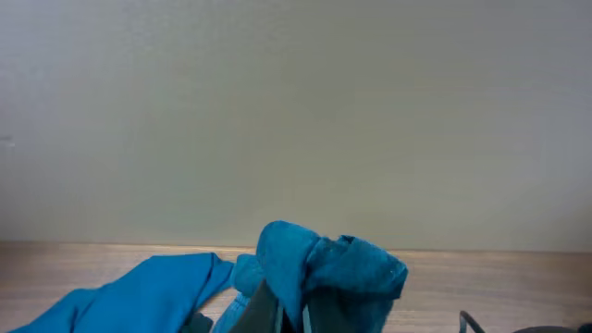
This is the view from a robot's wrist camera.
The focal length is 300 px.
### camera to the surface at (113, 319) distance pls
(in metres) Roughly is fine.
0.49

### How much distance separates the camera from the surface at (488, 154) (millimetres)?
519

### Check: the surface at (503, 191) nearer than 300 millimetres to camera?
no

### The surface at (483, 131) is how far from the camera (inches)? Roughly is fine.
19

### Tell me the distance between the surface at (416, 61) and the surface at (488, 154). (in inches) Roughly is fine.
9

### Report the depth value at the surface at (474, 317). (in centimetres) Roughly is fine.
56

